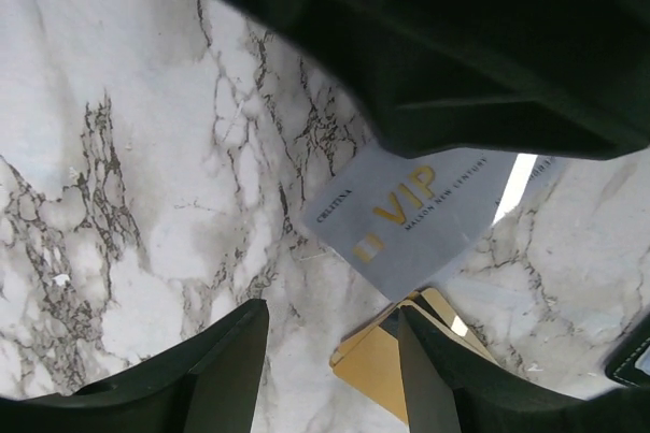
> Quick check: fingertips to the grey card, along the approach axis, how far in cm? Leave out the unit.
3.9
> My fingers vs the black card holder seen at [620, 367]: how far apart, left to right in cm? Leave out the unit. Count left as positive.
-12.4
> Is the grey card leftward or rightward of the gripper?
right
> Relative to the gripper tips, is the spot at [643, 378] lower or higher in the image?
lower
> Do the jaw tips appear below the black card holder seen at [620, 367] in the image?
no
